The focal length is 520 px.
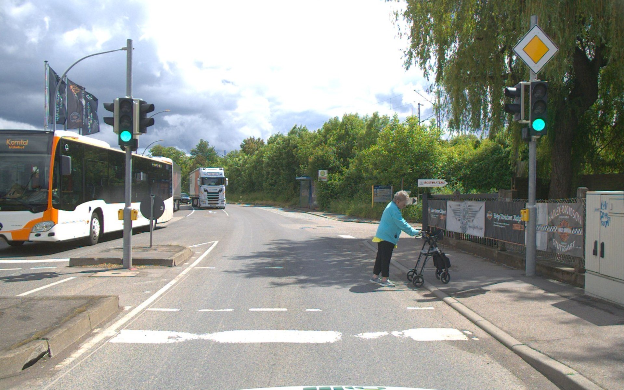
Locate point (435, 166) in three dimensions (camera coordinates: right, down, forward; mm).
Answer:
(8184, -1648, 36207)

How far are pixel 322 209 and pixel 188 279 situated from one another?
1437 inches

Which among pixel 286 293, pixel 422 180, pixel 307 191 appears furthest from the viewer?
pixel 307 191

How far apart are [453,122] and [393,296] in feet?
48.1

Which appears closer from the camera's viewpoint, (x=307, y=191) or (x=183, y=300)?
(x=183, y=300)

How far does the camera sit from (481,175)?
119 ft

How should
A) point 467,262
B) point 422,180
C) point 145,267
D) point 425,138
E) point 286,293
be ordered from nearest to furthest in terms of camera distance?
point 286,293
point 145,267
point 467,262
point 422,180
point 425,138

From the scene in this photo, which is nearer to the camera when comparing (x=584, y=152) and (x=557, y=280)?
(x=557, y=280)

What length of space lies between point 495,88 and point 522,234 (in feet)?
27.0

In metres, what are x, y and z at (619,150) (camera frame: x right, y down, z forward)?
(12.63, -1.65, 21.88)

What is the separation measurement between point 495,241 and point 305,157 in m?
43.9

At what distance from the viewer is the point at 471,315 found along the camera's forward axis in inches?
256

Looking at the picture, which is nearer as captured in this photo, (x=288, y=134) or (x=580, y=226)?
(x=580, y=226)

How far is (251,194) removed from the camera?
7969cm

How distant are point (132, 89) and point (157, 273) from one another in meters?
3.45

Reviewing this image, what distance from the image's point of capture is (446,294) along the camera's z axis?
304 inches

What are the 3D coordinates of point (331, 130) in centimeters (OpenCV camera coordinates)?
(138, -571, 5086)

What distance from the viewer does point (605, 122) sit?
2008 centimetres

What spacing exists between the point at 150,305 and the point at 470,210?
859cm

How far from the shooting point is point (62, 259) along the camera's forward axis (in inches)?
474

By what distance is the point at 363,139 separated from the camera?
134 feet

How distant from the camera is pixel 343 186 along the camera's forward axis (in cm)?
4350

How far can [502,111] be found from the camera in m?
18.4
